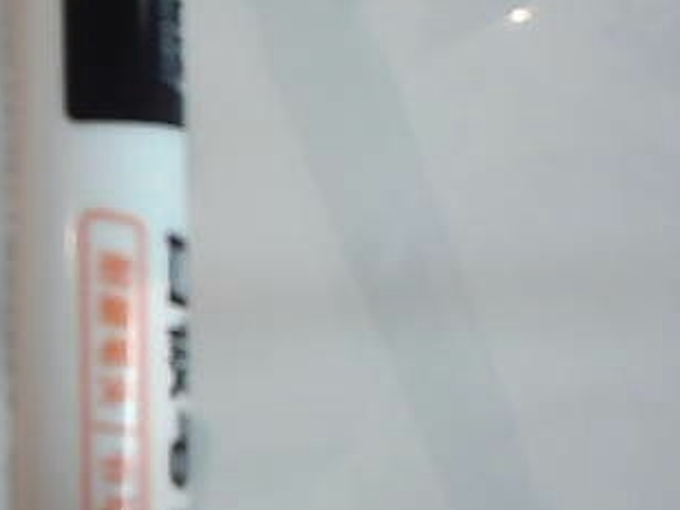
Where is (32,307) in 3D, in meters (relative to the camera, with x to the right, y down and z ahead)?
(-0.024, 0.004, 0.078)

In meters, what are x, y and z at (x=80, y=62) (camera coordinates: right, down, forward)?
(-0.020, -0.015, 0.077)

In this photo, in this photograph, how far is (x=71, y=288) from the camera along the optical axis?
0.251 feet

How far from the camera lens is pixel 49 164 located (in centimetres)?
7.7

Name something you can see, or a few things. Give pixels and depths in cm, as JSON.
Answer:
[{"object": "marker pen", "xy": [104, 376], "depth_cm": 7.7}]

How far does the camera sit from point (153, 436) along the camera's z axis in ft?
0.258

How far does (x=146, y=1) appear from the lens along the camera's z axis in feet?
0.261

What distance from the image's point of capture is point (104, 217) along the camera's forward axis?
3.04 inches

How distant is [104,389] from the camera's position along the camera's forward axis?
77 millimetres

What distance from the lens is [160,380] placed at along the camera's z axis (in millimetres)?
79

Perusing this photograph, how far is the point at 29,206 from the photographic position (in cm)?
7.8
